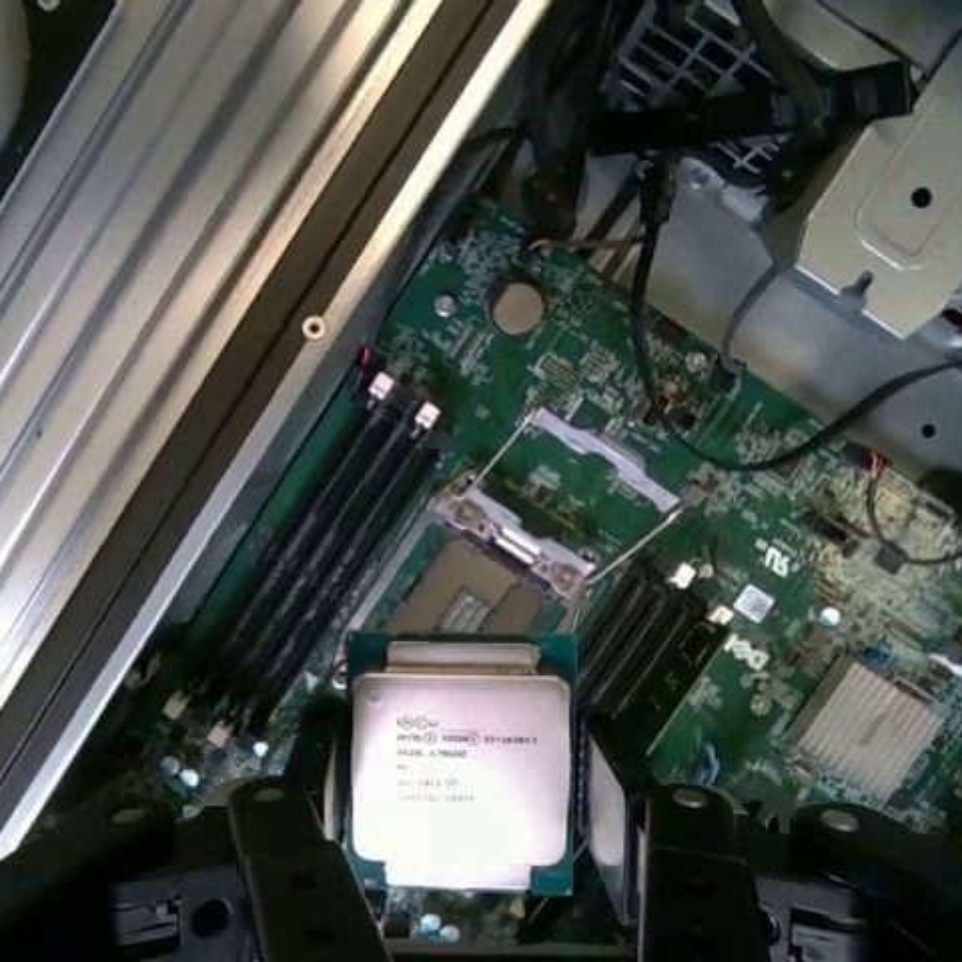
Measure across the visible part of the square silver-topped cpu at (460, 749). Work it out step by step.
True size ≈ 3.8 cm
Endpoints: (457, 886), (463, 674)
Size in the image = √((463 - 457)² + (886 - 674)²) = 212 px
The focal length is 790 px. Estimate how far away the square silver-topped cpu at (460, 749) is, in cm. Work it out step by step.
Depth = focal length · true size / size in the image = 790 · 3.8 / 212 = 14.2 cm
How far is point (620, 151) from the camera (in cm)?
30.5
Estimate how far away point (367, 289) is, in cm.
16.1
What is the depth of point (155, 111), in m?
0.329
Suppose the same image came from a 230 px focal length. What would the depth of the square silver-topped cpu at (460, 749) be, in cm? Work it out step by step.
Depth = focal length · true size / size in the image = 230 · 3.8 / 212 = 4.1 cm
